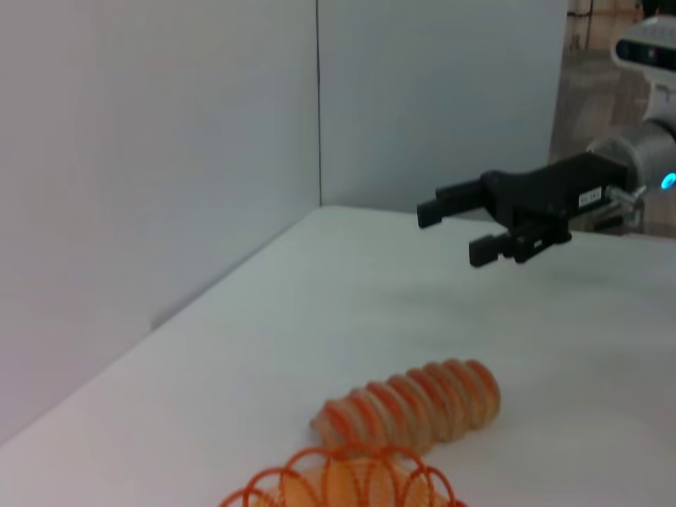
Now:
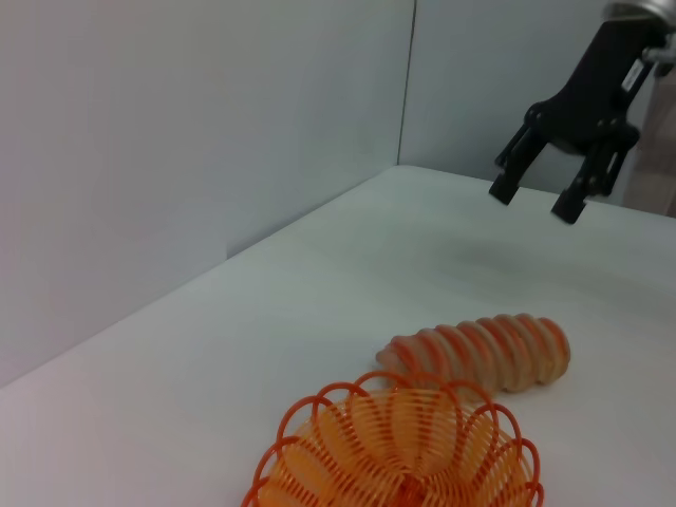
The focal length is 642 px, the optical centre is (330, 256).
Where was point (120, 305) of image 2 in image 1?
[38, 400]
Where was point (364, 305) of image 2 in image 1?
[297, 364]
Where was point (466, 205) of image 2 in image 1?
[390, 242]
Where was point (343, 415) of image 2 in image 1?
[277, 502]
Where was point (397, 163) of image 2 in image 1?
[320, 204]
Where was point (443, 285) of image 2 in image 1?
[373, 332]
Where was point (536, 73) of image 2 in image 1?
[442, 108]
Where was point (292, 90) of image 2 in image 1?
[201, 151]
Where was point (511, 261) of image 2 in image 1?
[438, 298]
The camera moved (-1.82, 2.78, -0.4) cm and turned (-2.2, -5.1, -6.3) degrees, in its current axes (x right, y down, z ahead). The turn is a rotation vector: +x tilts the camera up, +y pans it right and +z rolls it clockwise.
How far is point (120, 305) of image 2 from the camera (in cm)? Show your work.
Same point in image 1: (38, 400)
Lens distortion: small
With the camera's turn undone = (38, 400) rotated by (2.2, 5.1, 6.3) degrees = (94, 341)
Disparity in y = 341 − 305 = 36 px
Pixels from centre = 341 − 256 = 85 px
Depth = (focal length × move down − pixels from centre × move ahead) / disparity = (642 × 2.78 − 85 × (-0.4)) / 36 = (1784.76 − (-34)) / 36 = 1818.76 / 36 = 50.5 cm
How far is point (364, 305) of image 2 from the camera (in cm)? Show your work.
Same point in image 1: (297, 364)
Lens distortion: small
With the camera's turn undone = (297, 364) rotated by (2.2, 5.1, 6.3) degrees = (344, 338)
Disparity in y = 338 − 305 = 33 px
Pixels from centre = 338 − 256 = 82 px
Depth = (focal length × move down − pixels from centre × move ahead) / disparity = (642 × 2.78 − 82 × (-0.4)) / 33 = (1784.76 − (-32.8)) / 33 = 1817.56 / 33 = 55.1 cm
